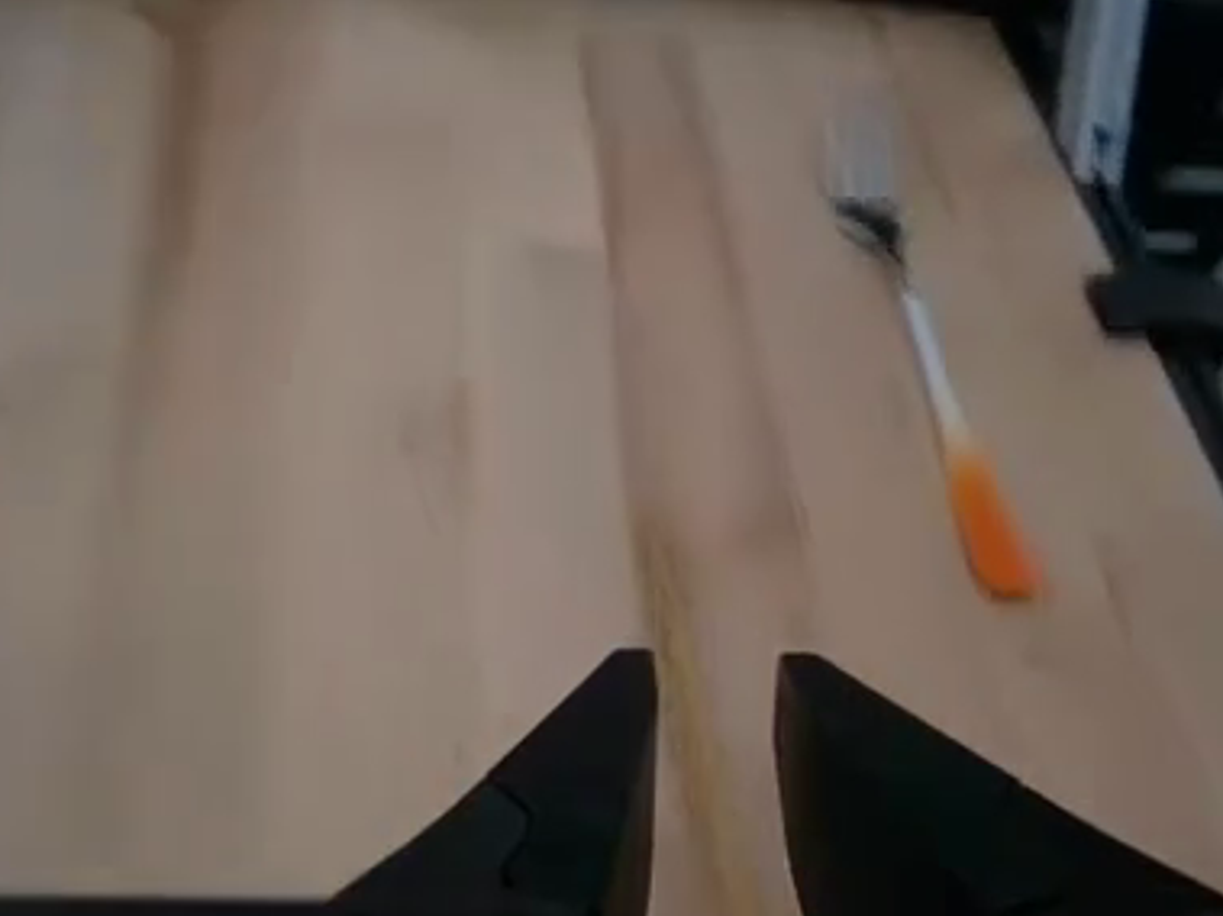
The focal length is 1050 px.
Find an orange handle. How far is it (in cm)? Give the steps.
Position in the image: (992, 540)
Edges: (951, 452), (1017, 599)
Size in the image = √((1017 − 951)² + (599 − 452)²) = 161 px
Real size ≈ 5.0 cm
Depth = focal length × real size / size in the image = 1050 × 5.0 / 161 = 32.6 cm
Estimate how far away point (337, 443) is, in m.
0.28
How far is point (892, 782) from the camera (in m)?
0.07
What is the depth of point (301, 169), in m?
0.34
